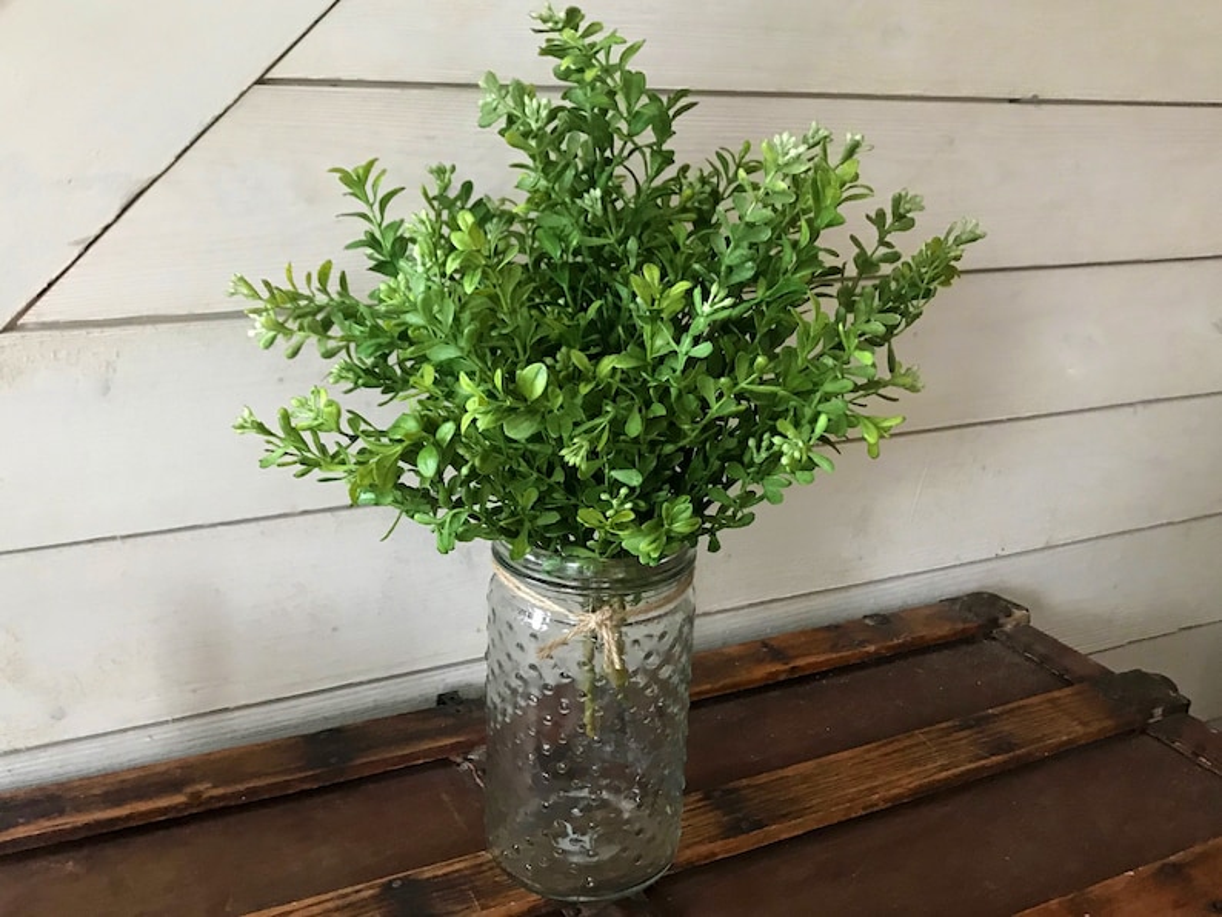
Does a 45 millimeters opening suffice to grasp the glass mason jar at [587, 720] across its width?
No
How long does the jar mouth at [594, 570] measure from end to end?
93 millimeters
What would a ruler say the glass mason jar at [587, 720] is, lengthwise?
170 millimeters
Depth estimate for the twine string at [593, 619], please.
820 millimeters
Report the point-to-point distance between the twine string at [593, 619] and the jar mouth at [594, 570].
25 millimeters
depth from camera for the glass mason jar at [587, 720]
860 millimeters
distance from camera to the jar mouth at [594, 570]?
814 millimeters
